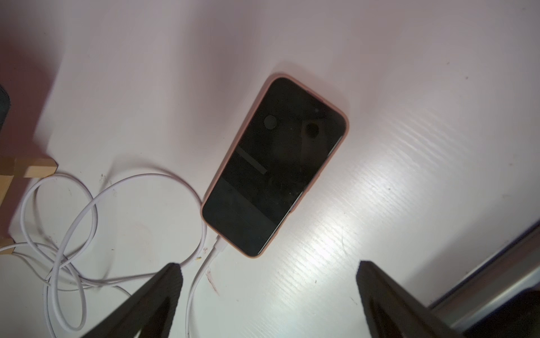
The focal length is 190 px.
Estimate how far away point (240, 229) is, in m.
0.184
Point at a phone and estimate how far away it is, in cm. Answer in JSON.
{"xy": [293, 130], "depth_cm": 16.0}
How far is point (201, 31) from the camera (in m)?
0.172
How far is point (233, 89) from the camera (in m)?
0.174
